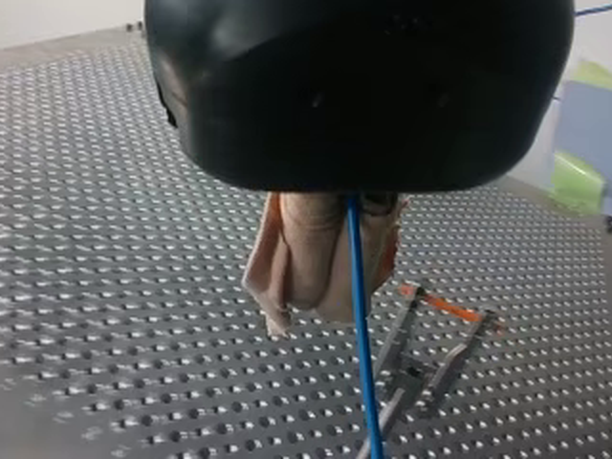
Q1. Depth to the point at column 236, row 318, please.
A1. approximately 0.433m

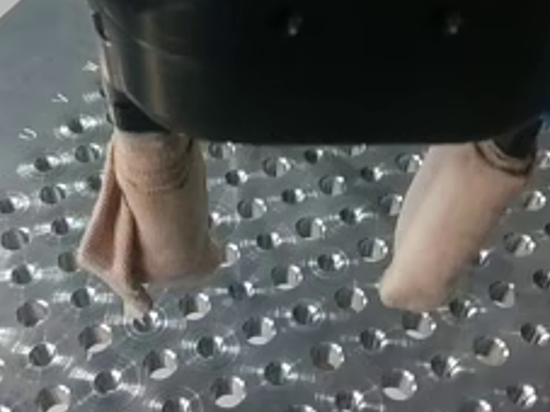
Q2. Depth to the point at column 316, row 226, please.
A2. approximately 0.231m

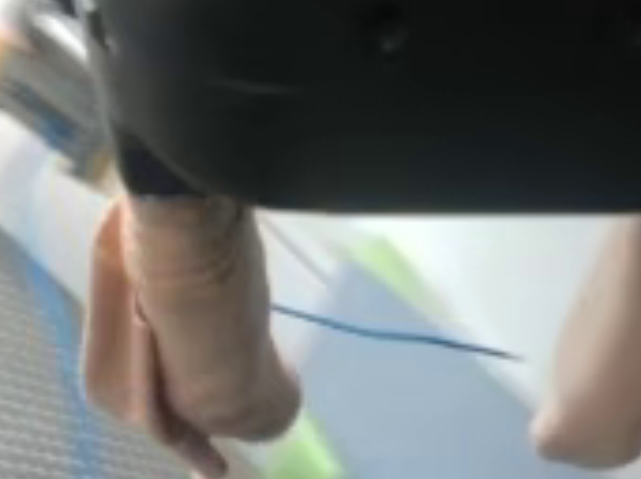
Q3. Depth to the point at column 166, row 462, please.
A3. approximately 0.902m

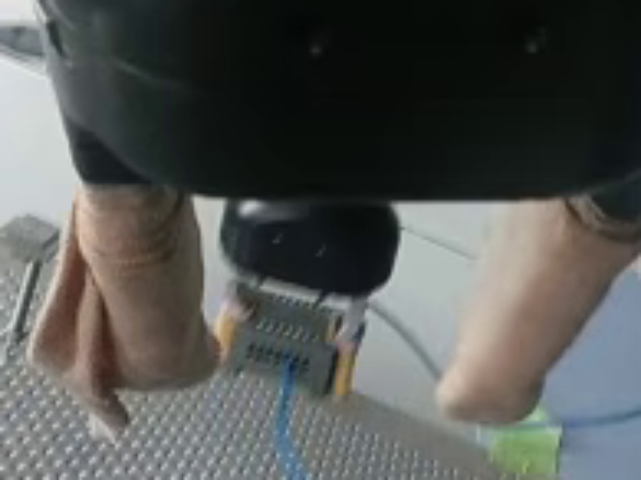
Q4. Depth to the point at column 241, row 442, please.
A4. approximately 0.839m

